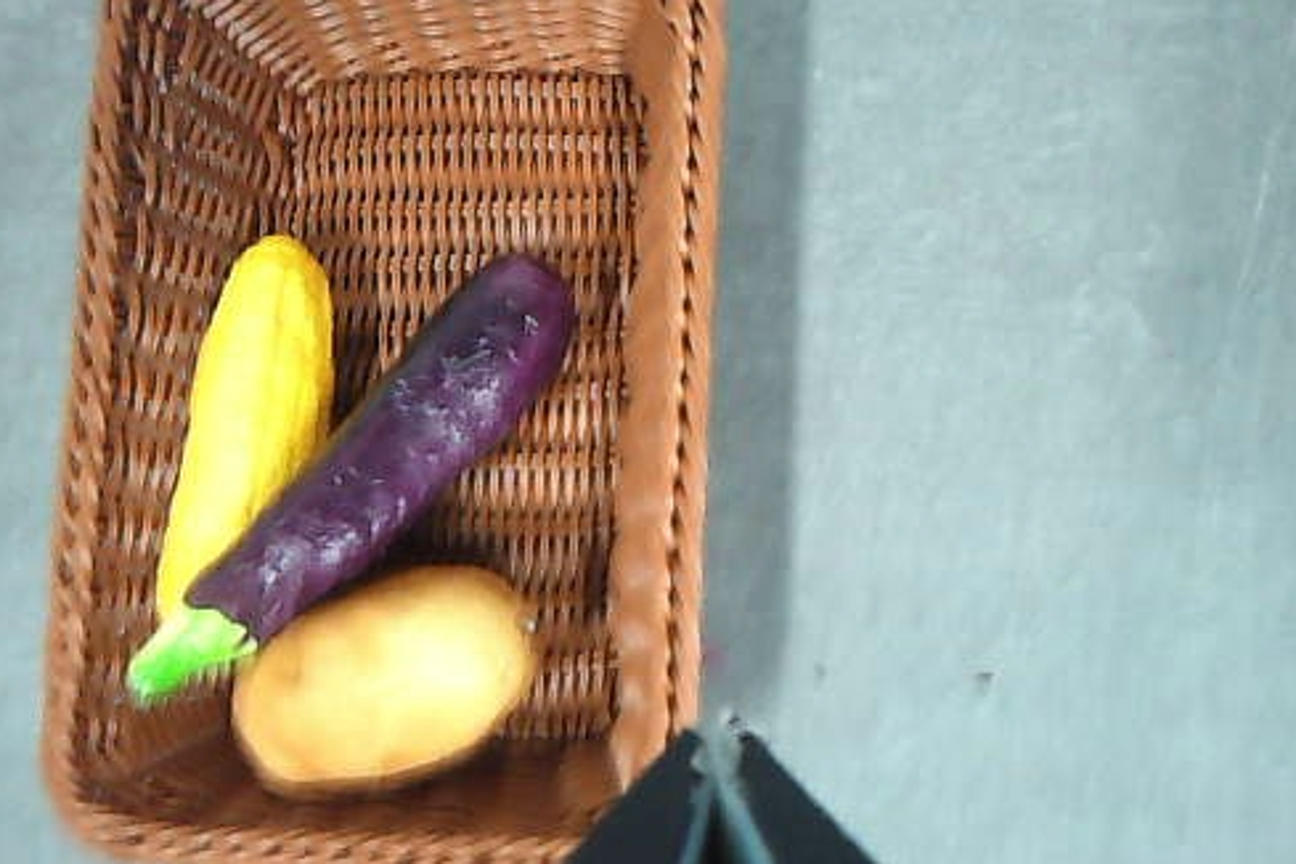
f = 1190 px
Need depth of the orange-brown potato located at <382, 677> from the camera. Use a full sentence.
Along the camera's viewing axis, the orange-brown potato located at <382, 677> is 32.8 centimetres out.
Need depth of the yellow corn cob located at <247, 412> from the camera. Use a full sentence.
Along the camera's viewing axis, the yellow corn cob located at <247, 412> is 35.8 centimetres out.
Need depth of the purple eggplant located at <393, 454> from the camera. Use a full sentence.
Along the camera's viewing axis, the purple eggplant located at <393, 454> is 34.4 centimetres out.
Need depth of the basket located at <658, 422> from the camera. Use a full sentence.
Along the camera's viewing axis, the basket located at <658, 422> is 34.2 centimetres out.
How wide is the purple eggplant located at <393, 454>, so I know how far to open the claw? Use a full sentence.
The breadth of the purple eggplant located at <393, 454> is about 3.1 centimetres.
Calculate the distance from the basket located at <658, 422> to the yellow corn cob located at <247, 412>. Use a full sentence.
The segment joining the basket located at <658, 422> and the yellow corn cob located at <247, 412> has a length of 12.4 centimetres.
